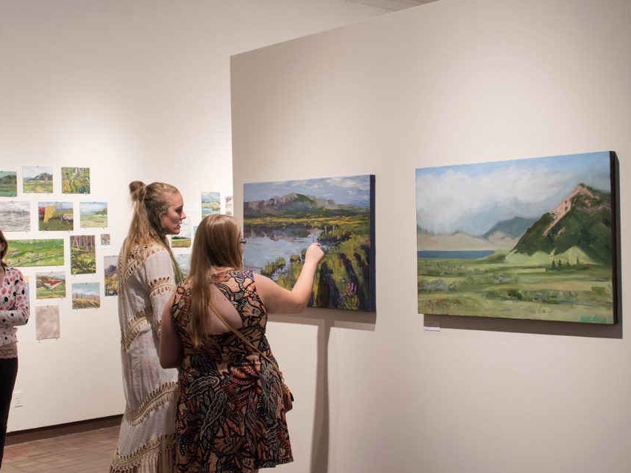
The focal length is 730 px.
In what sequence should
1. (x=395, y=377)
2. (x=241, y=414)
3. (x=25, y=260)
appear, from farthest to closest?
(x=25, y=260)
(x=395, y=377)
(x=241, y=414)

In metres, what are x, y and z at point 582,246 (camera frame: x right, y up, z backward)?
(1.07, -0.04, -2.97)

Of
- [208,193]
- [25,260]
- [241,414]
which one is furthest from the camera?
[208,193]

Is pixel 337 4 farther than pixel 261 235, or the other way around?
pixel 337 4

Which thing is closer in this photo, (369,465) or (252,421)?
(252,421)

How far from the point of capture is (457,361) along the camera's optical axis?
11.2 ft

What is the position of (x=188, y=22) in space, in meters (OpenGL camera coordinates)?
(-1.26, 2.12, -7.22)

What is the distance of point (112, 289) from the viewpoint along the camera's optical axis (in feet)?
22.2

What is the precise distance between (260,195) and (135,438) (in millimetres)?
1518

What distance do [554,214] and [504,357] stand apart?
674 millimetres

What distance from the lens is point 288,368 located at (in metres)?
4.11

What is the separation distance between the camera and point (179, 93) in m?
7.18

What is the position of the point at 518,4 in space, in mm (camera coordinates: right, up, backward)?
(876, 1003, -3196)

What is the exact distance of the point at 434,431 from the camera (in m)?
3.49

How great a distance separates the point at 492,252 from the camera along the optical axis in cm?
323

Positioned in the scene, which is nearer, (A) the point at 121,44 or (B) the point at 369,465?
(B) the point at 369,465

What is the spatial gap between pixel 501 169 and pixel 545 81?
41 centimetres

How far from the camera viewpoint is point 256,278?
9.63ft

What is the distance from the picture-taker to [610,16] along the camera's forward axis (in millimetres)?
2946

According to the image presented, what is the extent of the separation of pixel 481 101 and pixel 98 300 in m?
4.50

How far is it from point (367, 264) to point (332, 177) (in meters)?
0.52

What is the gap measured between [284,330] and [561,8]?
218cm

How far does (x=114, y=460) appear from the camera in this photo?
335 centimetres
